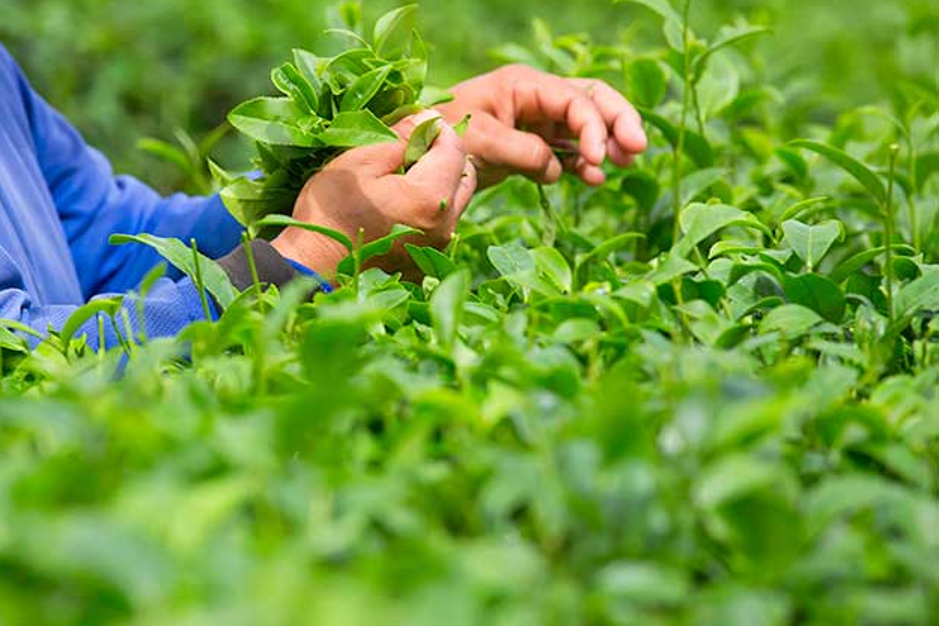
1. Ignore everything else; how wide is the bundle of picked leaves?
0.11 metres
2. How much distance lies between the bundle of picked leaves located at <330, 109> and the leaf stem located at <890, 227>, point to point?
0.37 metres
